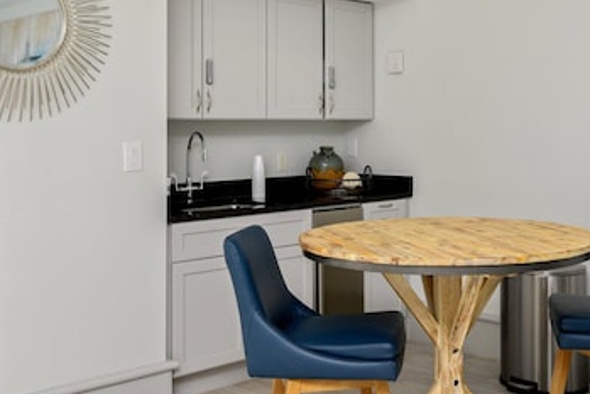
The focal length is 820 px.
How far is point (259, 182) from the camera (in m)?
4.457
